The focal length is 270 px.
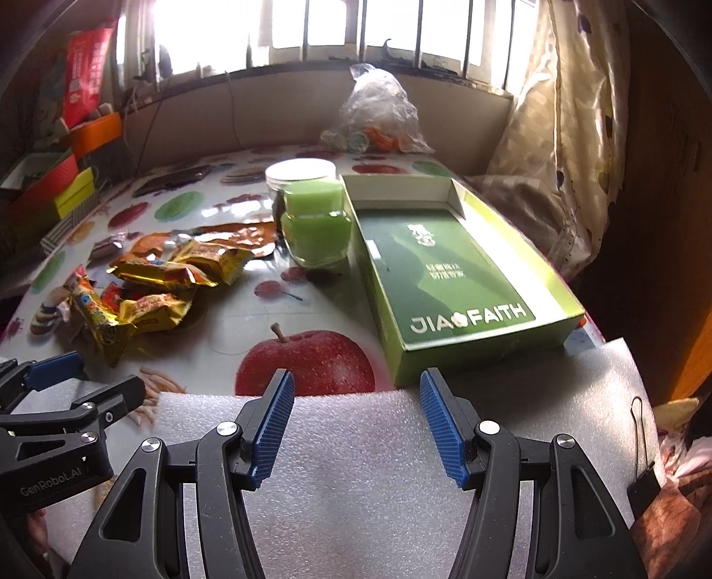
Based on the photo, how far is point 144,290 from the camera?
0.189 metres

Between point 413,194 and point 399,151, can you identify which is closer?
point 413,194

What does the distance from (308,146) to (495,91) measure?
1.817 ft

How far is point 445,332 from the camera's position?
17.7 cm

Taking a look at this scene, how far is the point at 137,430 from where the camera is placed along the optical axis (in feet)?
0.377

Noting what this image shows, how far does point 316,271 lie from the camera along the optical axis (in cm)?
22.2

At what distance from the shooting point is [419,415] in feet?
0.439

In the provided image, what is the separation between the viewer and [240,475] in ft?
0.194

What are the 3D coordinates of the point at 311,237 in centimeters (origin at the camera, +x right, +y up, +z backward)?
(-3.3, 5.0, -20.3)

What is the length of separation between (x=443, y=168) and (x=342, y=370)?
1.511ft

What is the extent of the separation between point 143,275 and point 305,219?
0.503 feet

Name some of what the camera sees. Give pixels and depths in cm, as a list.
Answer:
- open green box (450,267): 22.8 cm

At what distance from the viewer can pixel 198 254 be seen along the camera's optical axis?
20.2 cm

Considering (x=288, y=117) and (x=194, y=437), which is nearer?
(x=194, y=437)

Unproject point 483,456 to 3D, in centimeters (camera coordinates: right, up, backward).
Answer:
(3.8, -4.5, -6.5)

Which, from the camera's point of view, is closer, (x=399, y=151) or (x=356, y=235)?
(x=356, y=235)

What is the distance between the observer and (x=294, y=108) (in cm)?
53.6

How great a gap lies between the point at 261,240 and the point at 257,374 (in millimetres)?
141
